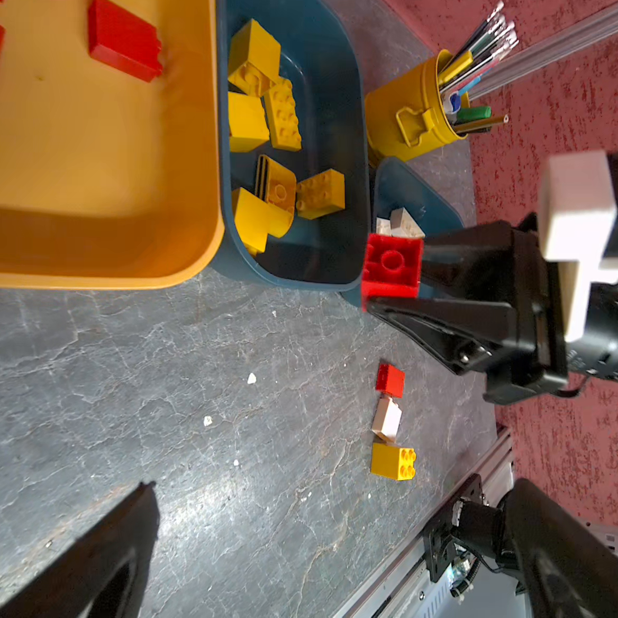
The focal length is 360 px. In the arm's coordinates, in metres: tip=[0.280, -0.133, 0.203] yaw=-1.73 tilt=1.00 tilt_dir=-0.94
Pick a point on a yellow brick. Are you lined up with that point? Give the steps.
Yellow brick: pixel (321, 191)
Going straight down, the gripper lands at: (98, 425)
Error right in the picture ≈ 0.155 m
Error up in the picture ≈ 0.186 m
Picture right, in the arm's axes = (cos(yaw), sin(yaw)) = (cos(-1.73), sin(-1.73)) = (-0.159, -0.987)
Picture up, in the arm's axes = (-sin(yaw), cos(yaw)) = (0.987, -0.159)
Move = error right × picture right + error up × picture up = 0.155 × (-0.159, -0.987) + 0.186 × (0.987, -0.159) = (0.159, -0.183) m
New position = tip + move = (0.280, -0.133) + (0.159, -0.183) = (0.439, -0.316) m
Length of the move = √(0.159² + (-0.183)²) = 0.242 m
Lined up (within 0.02 m)? 0.242 ≥ 0.02, so no
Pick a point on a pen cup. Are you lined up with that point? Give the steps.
Pen cup: pixel (409, 129)
Going straight down, the gripper lands at: (98, 425)
Error right in the picture ≈ 0.263 m
Error up in the picture ≈ 0.283 m
Picture right, in the arm's axes = (cos(yaw), sin(yaw)) = (cos(-1.73), sin(-1.73)) = (-0.159, -0.987)
Picture up, in the arm's axes = (-sin(yaw), cos(yaw)) = (0.987, -0.159)
Move = error right × picture right + error up × picture up = 0.263 × (-0.159, -0.987) + 0.283 × (0.987, -0.159) = (0.238, -0.305) m
New position = tip + move = (0.280, -0.133) + (0.238, -0.305) = (0.518, -0.438) m
Length of the move = √(0.238² + (-0.305)²) = 0.387 m
Lined up (within 0.02 m)? 0.387 ≥ 0.02, so no
